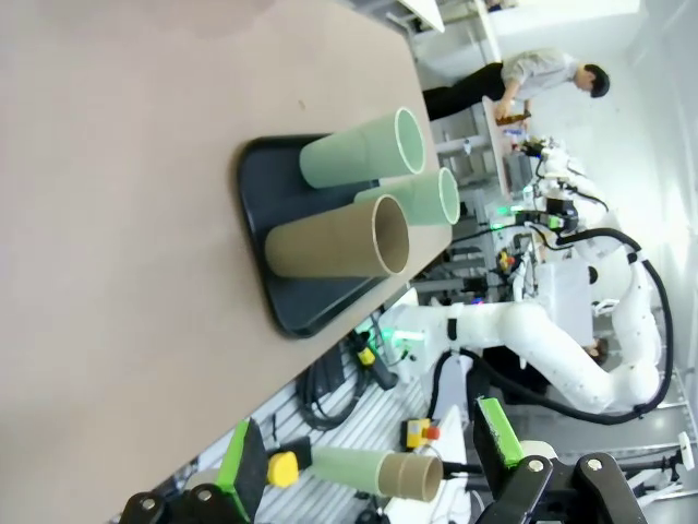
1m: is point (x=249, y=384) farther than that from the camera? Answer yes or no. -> No.
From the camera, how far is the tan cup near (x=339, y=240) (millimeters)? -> 403mm.
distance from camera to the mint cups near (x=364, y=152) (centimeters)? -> 48.0cm.
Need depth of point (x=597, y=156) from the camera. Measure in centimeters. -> 384.2cm.
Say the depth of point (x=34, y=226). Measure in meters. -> 0.248m.
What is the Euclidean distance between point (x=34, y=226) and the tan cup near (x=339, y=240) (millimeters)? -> 289mm.
